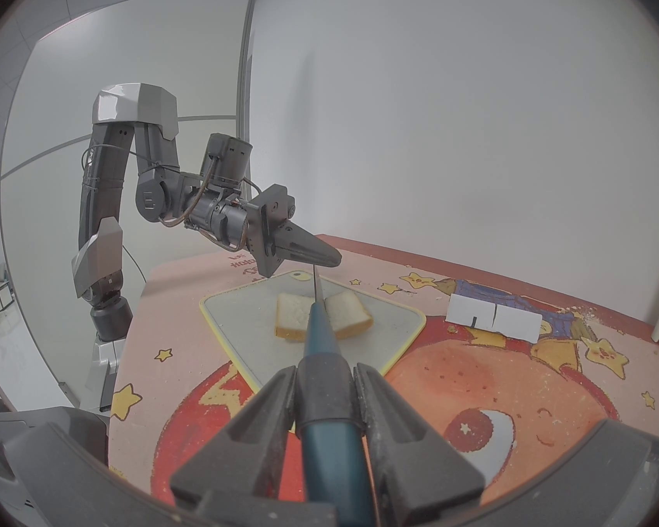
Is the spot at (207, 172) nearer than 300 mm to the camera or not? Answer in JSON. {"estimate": true}
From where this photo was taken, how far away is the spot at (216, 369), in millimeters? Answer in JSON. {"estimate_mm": 153}
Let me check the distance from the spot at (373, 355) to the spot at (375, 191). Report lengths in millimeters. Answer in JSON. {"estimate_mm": 510}
